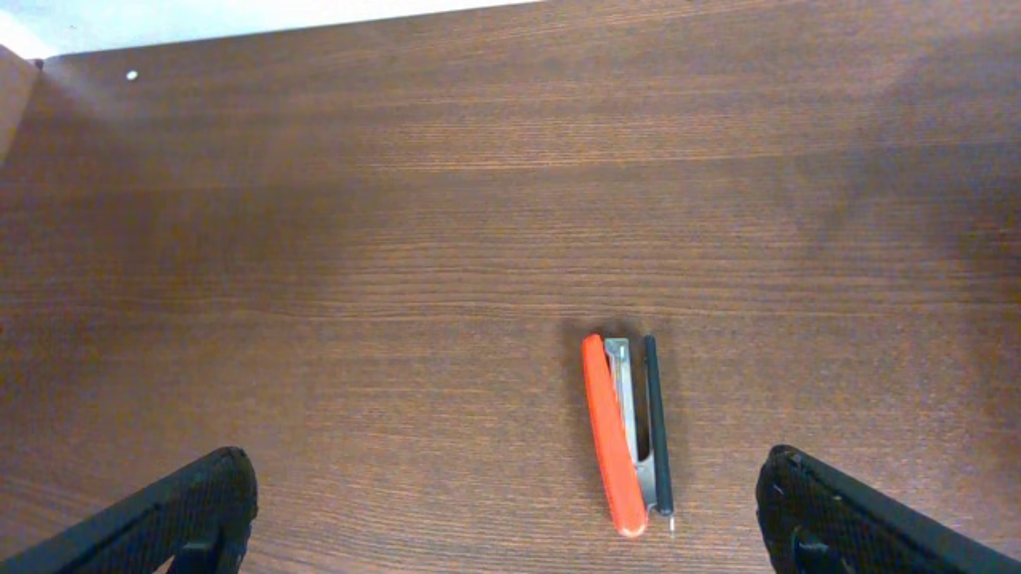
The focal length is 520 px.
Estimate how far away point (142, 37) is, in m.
0.455
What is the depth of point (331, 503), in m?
0.304
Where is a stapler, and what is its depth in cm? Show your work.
Location: (635, 479)
Edge pixels: (617, 338), (640, 533)
Size in the image = √((640 − 617)² + (533 − 338)²) = 196 px
Physical size ≈ 9.9 cm
Depth = focal length × physical size ÷ size in the image = 520 × 9.9 ÷ 196 = 26.3 cm
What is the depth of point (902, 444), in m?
0.263
